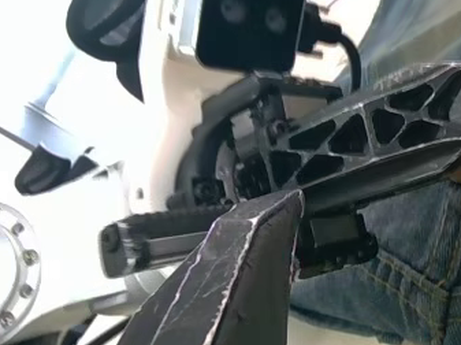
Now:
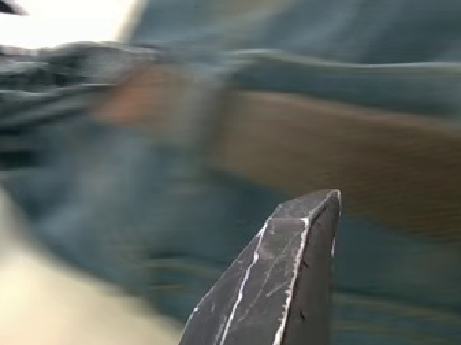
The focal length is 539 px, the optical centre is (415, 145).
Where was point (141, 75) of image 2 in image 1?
hidden
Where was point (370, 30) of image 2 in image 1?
out of view
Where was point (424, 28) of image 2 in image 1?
out of view
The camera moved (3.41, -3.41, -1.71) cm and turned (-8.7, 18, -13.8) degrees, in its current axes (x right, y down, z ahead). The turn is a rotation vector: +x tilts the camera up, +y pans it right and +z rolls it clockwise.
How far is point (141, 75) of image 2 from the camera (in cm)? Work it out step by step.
In image 1: hidden, so can't triangulate
Depth ≈ 23.3 cm
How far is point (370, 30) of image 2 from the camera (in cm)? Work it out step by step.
In image 1: out of view, so can't triangulate
Depth ≈ 26.1 cm
